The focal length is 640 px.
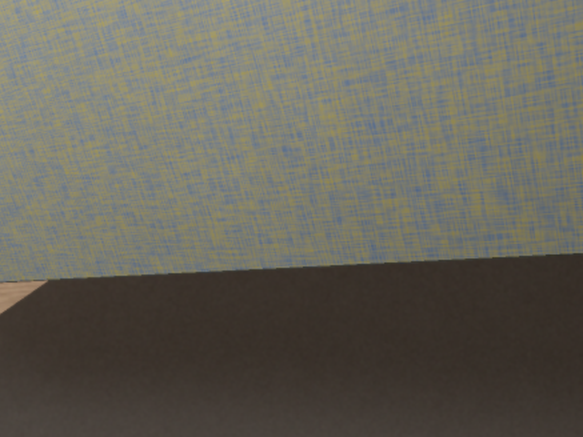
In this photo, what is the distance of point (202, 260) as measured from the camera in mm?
397

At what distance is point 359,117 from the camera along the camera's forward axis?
31.9 cm

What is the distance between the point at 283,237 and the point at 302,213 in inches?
0.81

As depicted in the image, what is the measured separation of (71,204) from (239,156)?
0.441 ft

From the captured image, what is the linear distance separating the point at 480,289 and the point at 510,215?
22.86 inches

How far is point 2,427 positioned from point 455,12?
31.81 inches

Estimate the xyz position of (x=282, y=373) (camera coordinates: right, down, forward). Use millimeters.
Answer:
(-11, 190, 799)

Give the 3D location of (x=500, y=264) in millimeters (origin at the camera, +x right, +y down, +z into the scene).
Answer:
(297, 65, 914)

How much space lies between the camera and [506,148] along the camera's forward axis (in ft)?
0.976

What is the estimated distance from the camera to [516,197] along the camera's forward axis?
30.5 centimetres

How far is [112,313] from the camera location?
109.4 cm

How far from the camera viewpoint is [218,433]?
722mm

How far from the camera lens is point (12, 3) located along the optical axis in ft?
1.224

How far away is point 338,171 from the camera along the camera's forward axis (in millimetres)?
336

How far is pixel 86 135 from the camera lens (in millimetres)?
393

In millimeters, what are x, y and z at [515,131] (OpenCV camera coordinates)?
(103, -40, 293)
